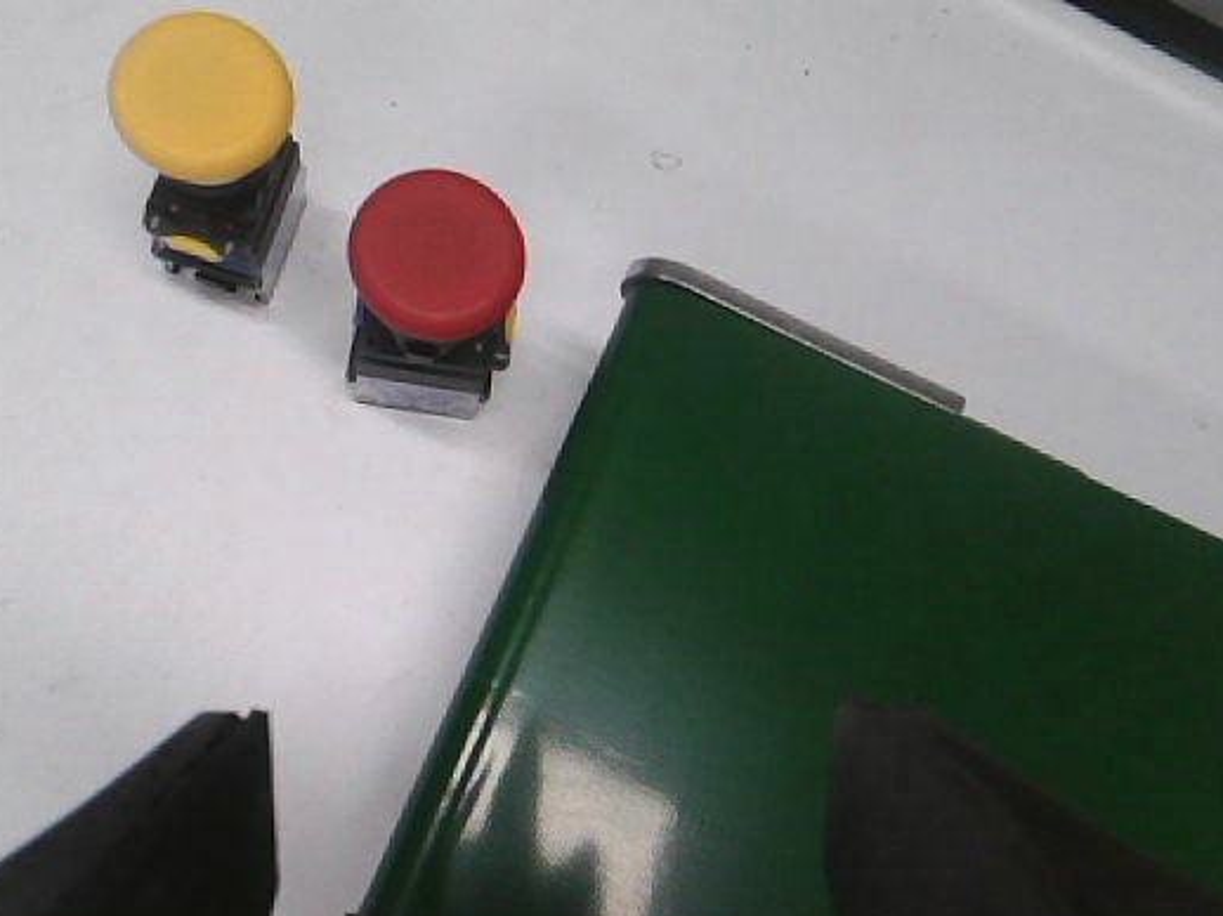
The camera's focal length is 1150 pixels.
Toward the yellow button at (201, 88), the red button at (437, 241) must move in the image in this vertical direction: up.
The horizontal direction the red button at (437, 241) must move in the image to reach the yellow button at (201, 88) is left.
